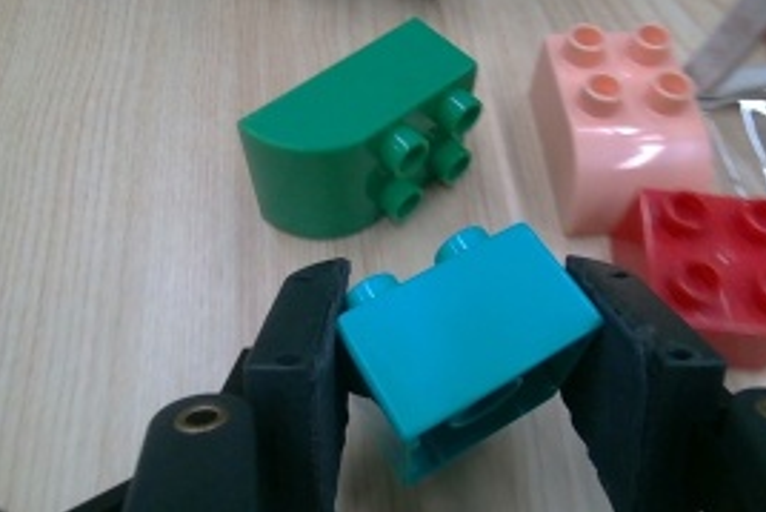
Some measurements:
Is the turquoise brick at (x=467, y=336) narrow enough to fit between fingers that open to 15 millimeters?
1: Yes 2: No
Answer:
2
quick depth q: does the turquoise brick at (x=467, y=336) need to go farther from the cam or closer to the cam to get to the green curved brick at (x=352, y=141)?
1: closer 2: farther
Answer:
2
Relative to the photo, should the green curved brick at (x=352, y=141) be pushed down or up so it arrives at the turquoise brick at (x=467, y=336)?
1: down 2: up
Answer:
1
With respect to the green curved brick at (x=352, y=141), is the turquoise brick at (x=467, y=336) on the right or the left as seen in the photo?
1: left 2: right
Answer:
2
